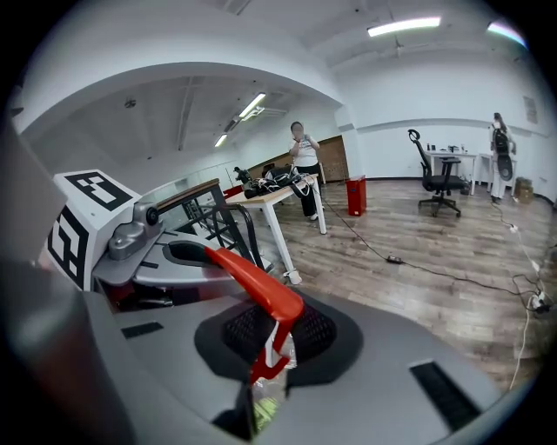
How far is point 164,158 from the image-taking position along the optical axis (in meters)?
4.317

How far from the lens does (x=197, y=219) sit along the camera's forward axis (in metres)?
0.948

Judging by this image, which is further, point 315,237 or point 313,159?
point 313,159

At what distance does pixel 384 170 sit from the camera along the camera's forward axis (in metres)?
2.921

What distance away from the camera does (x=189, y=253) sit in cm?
12.2

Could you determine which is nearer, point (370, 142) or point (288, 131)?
point (370, 142)

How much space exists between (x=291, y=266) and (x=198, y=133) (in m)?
6.141

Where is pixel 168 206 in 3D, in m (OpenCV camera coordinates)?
(-0.809, -0.119, 0.775)

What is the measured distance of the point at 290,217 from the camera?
256.0cm

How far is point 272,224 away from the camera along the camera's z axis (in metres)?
1.041

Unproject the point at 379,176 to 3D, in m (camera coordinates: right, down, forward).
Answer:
(2.820, -1.318, 3.110)

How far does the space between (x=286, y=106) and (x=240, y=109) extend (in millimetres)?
1632

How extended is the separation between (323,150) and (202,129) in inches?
185.02

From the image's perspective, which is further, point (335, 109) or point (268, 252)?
point (335, 109)

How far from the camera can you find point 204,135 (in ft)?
14.931

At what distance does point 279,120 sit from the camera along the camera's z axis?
421.5 cm

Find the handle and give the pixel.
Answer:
(253,279)

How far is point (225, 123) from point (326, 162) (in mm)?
4313
